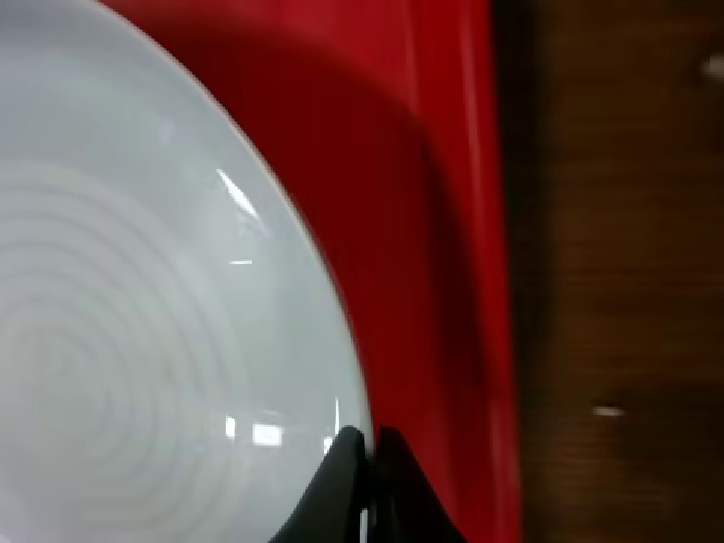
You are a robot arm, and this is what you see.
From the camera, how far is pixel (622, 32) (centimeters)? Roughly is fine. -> 10 cm
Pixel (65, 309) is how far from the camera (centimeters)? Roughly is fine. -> 13 cm
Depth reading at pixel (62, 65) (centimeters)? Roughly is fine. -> 11 cm
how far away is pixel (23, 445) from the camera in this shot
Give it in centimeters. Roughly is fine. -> 14 cm
